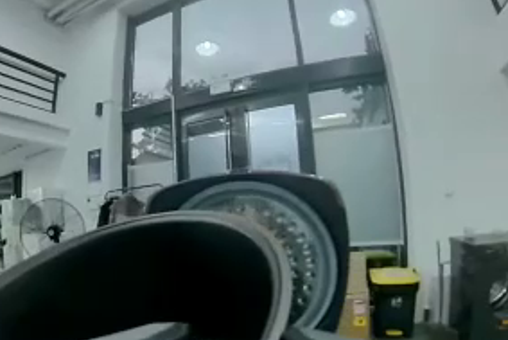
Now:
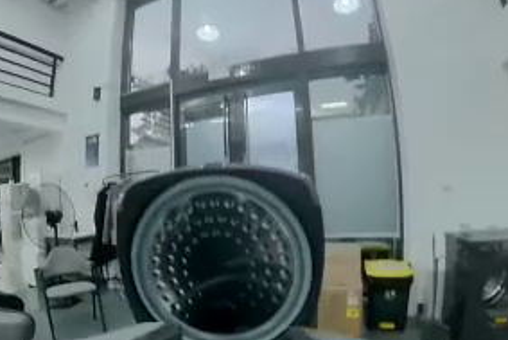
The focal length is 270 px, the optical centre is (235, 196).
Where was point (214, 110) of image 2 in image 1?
[215, 124]
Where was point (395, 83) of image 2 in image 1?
[394, 93]
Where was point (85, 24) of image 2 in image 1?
[86, 41]
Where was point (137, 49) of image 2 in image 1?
[138, 65]
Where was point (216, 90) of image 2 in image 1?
[217, 105]
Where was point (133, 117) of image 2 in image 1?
[135, 133]
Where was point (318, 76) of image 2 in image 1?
[317, 88]
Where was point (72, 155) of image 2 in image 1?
[74, 170]
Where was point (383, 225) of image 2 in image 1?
[386, 233]
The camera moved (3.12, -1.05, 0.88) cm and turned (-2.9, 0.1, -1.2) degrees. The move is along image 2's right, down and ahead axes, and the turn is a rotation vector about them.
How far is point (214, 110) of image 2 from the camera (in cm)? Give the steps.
Same point in image 1: (215, 124)
Lens distortion: small
Without the rotation = (215, 124) rotated by (2.9, -0.1, 1.2) degrees = (216, 109)
Disparity in x = 216 - 214 = 2 px, too small to triangulate
Depth ≈ 324.1 cm
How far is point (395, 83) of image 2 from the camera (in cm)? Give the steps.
Same point in image 1: (394, 93)
Lens distortion: too large to triangulate
Depth ≈ 236.1 cm
